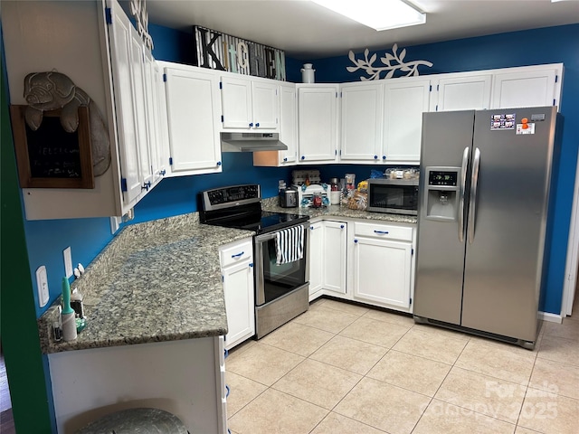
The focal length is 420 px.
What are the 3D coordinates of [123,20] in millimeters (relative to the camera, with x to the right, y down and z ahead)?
(-649, -769, 1634)

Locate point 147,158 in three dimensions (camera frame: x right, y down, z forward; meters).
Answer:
(-0.71, -0.29, 2.09)

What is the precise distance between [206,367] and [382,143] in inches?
117

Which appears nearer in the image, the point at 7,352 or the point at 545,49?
the point at 7,352

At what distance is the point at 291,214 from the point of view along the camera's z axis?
3.92 metres

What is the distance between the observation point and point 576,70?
3422mm

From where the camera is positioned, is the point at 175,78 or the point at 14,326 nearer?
the point at 14,326

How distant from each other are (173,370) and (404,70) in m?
3.47

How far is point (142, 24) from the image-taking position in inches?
91.3

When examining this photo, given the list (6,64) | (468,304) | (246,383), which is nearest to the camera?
(6,64)

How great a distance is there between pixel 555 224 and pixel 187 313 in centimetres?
337

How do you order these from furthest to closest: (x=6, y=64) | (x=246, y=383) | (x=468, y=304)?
(x=468, y=304) > (x=246, y=383) > (x=6, y=64)

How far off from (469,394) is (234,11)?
3002 mm

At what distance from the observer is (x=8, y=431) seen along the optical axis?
2514 mm

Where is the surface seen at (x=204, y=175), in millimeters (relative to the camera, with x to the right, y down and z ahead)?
(-740, -360, 3654)

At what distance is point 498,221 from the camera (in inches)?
127

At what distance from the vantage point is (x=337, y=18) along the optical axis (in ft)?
10.2

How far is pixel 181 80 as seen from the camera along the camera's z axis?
9.75ft

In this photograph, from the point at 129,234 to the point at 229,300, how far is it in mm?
865

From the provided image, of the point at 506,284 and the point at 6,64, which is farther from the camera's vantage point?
the point at 506,284

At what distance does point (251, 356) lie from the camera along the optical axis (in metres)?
3.21

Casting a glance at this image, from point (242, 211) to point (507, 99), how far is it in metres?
2.48

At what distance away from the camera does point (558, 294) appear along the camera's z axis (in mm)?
3764
